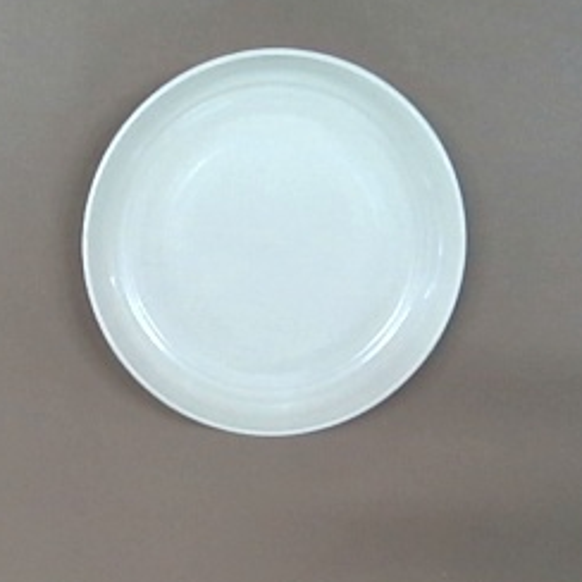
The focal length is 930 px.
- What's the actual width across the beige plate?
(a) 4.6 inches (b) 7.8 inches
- (b)
